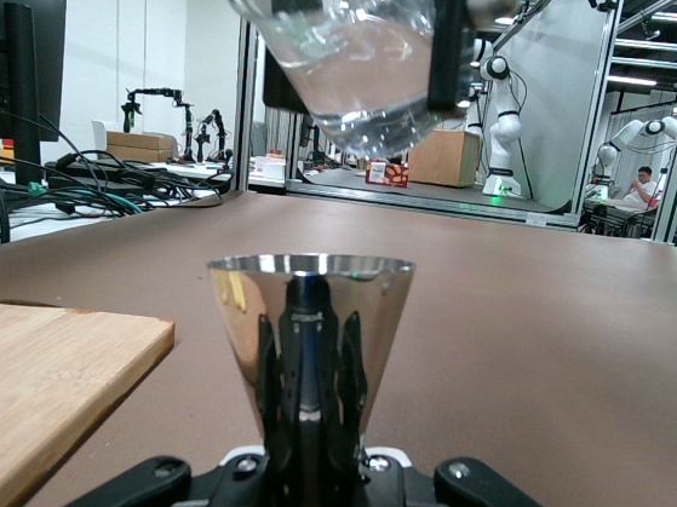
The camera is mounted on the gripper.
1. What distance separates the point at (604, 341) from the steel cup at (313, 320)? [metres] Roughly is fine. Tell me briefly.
Around 0.43 m.
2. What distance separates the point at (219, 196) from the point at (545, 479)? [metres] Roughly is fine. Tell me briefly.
Around 1.04 m.
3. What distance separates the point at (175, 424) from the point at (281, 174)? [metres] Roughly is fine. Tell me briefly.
Around 1.77 m.
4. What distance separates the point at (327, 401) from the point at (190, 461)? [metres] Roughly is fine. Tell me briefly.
Around 0.15 m.
